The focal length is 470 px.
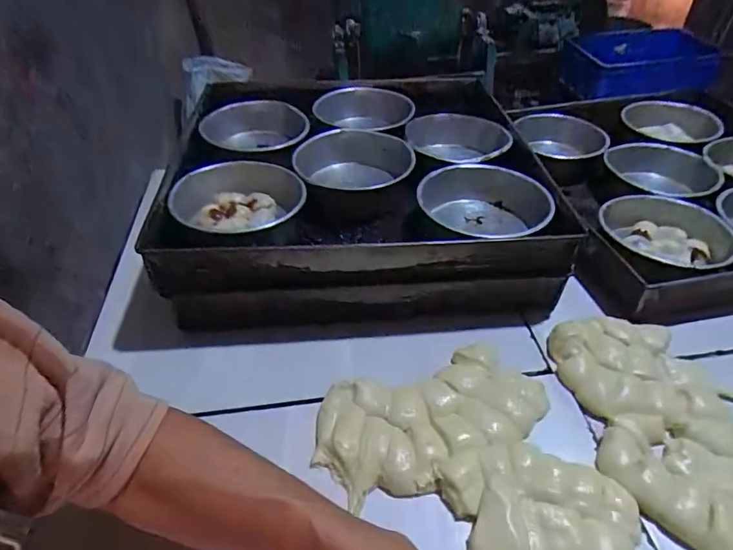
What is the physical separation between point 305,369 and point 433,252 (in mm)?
197

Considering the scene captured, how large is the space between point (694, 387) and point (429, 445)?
278mm

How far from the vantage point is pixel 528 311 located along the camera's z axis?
1.795 feet

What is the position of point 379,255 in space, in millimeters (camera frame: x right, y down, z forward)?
(14, -20, 491)

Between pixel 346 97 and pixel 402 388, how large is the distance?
21.27 inches

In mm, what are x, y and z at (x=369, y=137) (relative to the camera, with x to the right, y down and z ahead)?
(4, -198, 681)

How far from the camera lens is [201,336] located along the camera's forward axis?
526 millimetres

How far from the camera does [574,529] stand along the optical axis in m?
0.372

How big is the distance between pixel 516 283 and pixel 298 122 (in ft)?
1.407

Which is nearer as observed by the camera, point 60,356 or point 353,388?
point 60,356

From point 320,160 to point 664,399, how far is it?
20.91 inches

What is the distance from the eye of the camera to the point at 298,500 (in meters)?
0.289

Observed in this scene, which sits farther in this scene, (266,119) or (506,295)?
(266,119)

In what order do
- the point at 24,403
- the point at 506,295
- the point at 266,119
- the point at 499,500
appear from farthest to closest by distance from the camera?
1. the point at 266,119
2. the point at 506,295
3. the point at 499,500
4. the point at 24,403

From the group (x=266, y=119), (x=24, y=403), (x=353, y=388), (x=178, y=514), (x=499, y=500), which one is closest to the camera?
(x=24, y=403)

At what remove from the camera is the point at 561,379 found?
1.616 feet

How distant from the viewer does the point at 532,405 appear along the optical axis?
453 millimetres

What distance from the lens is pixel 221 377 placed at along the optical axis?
0.539 metres

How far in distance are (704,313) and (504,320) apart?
0.237 m

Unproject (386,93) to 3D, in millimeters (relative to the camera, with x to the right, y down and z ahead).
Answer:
(33, -302, 789)

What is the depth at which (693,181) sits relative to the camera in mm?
726

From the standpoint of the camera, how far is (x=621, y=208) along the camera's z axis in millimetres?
662

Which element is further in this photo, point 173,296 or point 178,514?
point 173,296
